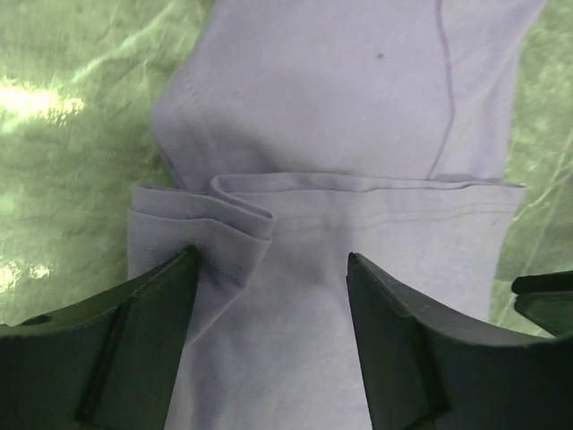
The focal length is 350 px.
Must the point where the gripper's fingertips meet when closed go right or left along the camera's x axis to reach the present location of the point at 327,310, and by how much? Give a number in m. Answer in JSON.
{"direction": "right", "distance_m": 0.029}

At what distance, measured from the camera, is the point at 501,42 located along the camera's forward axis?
0.697 feet

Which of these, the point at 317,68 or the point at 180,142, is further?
the point at 317,68

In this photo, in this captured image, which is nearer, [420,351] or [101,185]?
[420,351]

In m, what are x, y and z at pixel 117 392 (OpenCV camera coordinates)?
(-0.039, 0.041, 0.081)

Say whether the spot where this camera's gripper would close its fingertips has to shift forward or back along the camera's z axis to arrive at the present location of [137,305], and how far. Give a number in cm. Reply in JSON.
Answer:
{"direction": "back", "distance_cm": 5.9}

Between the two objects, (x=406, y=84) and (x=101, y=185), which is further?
(x=406, y=84)

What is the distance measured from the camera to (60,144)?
13.1 centimetres

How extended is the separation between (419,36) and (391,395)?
189 mm

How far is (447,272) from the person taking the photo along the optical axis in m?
0.238

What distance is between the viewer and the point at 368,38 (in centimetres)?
18.1

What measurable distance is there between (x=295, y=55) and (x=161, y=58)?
59mm

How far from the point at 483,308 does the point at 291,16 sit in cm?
24.6

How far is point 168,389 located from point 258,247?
0.062 m

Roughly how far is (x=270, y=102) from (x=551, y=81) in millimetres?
266

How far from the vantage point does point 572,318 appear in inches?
9.05

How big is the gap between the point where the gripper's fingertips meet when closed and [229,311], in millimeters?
40

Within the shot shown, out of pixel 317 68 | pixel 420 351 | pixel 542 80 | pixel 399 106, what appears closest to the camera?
pixel 420 351

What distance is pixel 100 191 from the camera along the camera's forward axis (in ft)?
0.462

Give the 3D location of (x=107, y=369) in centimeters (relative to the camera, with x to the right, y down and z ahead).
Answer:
(-3.9, 3.3, 7.6)

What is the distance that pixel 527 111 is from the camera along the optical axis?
0.276 metres

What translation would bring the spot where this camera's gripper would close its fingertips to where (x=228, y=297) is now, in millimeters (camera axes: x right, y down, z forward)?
(-19, 18, 7)

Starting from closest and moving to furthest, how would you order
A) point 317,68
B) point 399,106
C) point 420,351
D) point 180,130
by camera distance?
point 420,351 < point 180,130 < point 317,68 < point 399,106

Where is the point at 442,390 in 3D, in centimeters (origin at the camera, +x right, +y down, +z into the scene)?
(2.7, 3.0, 6.0)

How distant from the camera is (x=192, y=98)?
137 mm

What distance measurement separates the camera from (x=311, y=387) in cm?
20.1
